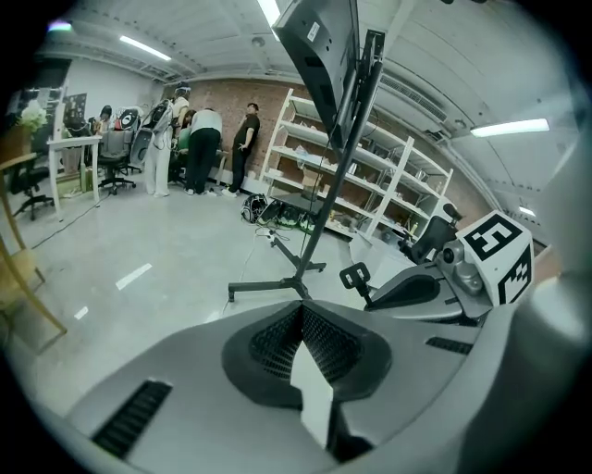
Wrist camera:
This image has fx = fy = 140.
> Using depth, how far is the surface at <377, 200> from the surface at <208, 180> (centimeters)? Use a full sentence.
The 3D distance between the surface at <377, 200> and the surface at <208, 180> comes to 375.0 cm.
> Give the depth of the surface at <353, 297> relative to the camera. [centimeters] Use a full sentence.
From the viewpoint of this photo, the surface at <353, 297> is 113.7 cm away.
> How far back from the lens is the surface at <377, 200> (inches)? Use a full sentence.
The surface at <377, 200> appears at a camera distance of 100.8 in.
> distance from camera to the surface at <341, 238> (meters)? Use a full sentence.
Along the camera's viewing axis, the surface at <341, 238> is 2.479 m out.
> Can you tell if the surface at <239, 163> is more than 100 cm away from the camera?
yes
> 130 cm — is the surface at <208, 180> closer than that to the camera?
no
